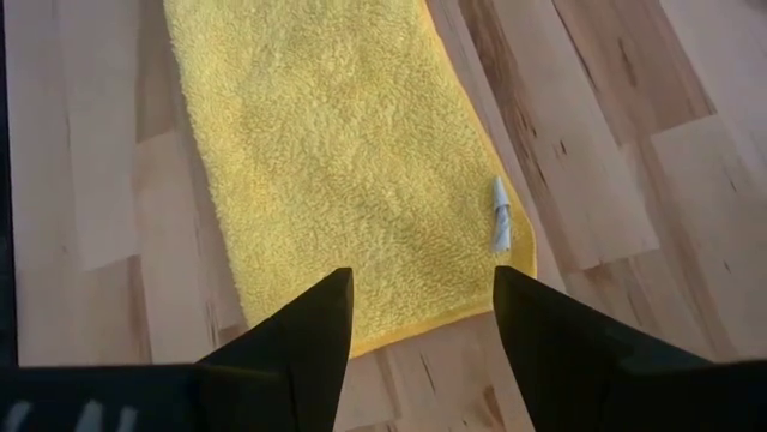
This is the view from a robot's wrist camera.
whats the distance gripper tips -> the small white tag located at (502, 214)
About 3.2 inches
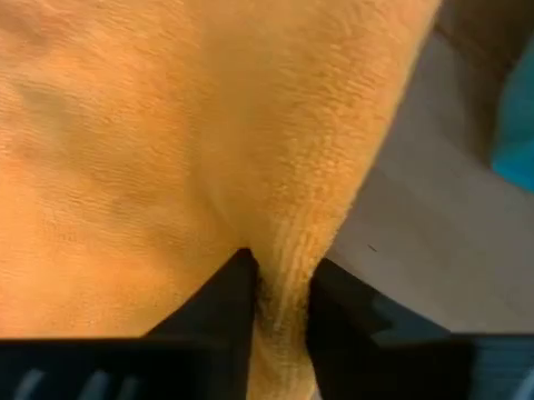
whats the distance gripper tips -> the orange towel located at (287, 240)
About 0.7 inches
